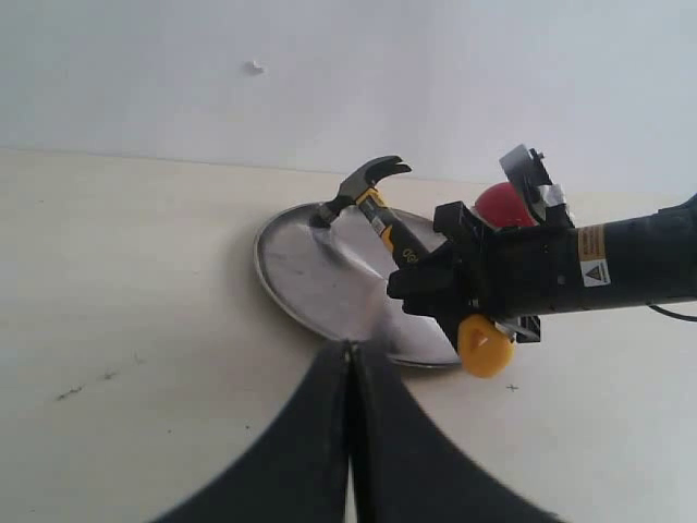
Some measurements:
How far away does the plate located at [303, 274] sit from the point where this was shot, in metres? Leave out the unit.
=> 0.498
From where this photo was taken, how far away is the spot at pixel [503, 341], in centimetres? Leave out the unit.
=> 35.3
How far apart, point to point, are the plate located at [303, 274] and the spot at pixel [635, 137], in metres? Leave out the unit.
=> 0.592
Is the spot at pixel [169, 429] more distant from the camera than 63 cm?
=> no
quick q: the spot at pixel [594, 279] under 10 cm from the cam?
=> no
